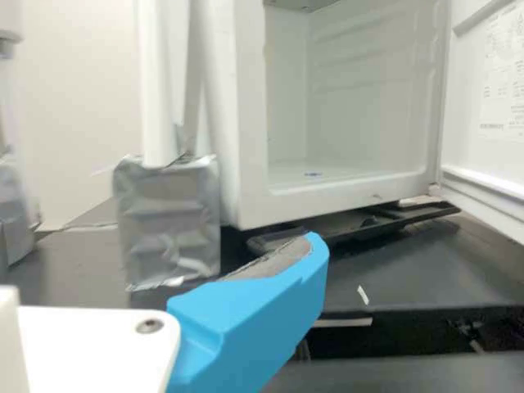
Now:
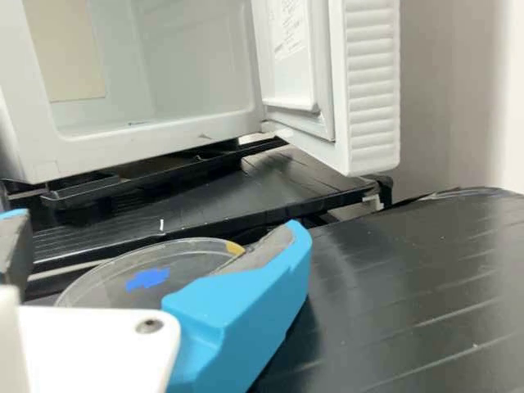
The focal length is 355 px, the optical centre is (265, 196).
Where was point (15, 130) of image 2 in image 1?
[239, 207]
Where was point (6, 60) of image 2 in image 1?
[247, 150]
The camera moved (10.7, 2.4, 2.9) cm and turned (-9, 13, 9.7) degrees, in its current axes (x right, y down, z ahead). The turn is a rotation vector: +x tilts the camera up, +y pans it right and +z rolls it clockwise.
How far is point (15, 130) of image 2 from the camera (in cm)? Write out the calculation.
Match in image 1: (239, 207)
Lens distortion: small
Corrected for the turn = (239, 207) rotated by (9, -13, -9.7) degrees = (152, 162)
Disparity in x = 152 − 15 = 137 px
Pixels from centre = 152 − 265 = -113 px
Depth = (focal length × move right − pixels from centre × move ahead) / disparity = (355 × 10.7 − (-113) × 2.9) / 137 = (3798.5 − (-327.7)) / 137 = 4126.2 / 137 = 30.1 cm
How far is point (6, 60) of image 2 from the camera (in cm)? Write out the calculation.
Match in image 1: (247, 150)
Lens distortion: small
Corrected for the turn = (247, 150) rotated by (9, -13, -9.7) degrees = (149, 100)
Disparity in x = 149 − 6 = 143 px
Pixels from centre = 149 − 265 = -116 px
Depth = (focal length × move right − pixels from centre × move ahead) / disparity = (355 × 10.7 − (-116) × 2.9) / 143 = (3798.5 − (-336.4)) / 143 = 4134.9 / 143 = 28.9 cm
